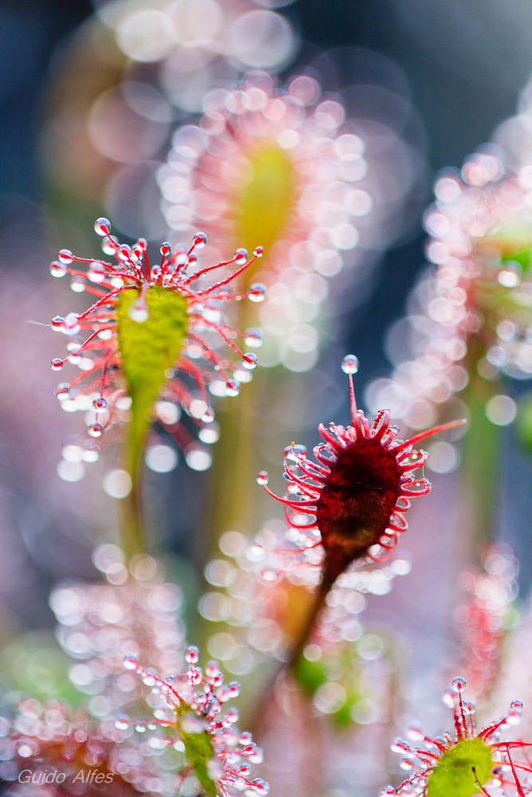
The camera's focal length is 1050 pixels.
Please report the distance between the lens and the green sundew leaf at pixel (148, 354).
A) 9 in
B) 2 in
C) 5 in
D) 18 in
B) 2 in
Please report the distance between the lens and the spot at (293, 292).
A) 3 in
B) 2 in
A) 3 in
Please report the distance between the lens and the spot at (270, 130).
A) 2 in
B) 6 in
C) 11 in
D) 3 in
D) 3 in
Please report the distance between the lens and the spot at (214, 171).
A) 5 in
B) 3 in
B) 3 in
